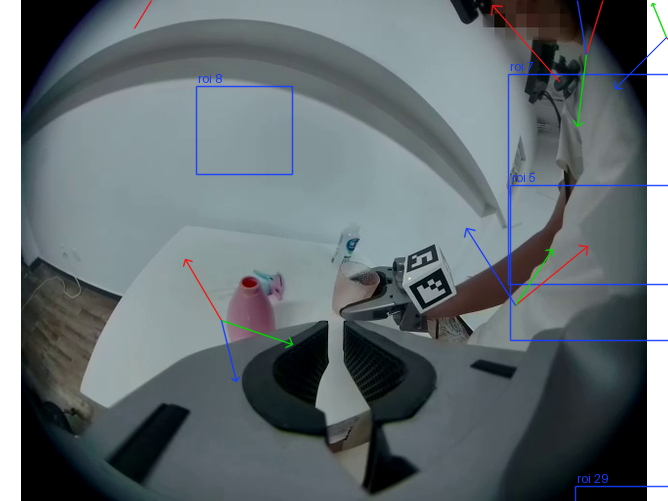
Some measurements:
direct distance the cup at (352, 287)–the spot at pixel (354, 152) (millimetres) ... 565
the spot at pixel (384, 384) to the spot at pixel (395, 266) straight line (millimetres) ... 216
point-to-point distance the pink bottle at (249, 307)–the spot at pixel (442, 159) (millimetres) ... 1081
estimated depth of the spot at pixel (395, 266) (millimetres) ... 255
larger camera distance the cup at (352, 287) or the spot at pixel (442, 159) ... spot at pixel (442, 159)
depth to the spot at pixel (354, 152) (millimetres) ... 546
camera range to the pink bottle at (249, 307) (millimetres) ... 177
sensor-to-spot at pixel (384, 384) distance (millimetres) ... 61
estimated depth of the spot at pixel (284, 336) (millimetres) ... 80
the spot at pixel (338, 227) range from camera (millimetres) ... 709
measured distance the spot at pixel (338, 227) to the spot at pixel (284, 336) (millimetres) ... 651
